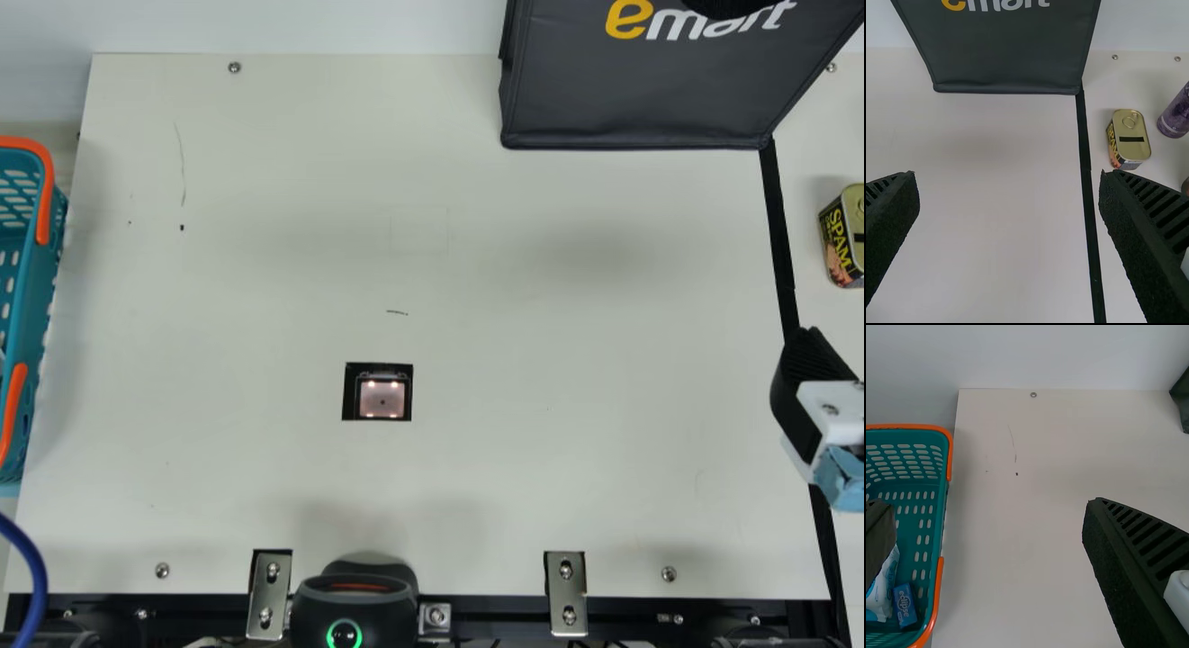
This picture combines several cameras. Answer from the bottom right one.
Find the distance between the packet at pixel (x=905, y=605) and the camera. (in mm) 490mm
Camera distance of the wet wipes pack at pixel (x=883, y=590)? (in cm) 47.7cm
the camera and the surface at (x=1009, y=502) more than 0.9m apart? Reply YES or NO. NO
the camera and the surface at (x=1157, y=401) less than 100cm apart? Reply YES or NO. YES
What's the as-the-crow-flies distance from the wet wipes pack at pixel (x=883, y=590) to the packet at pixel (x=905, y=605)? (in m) 0.051m
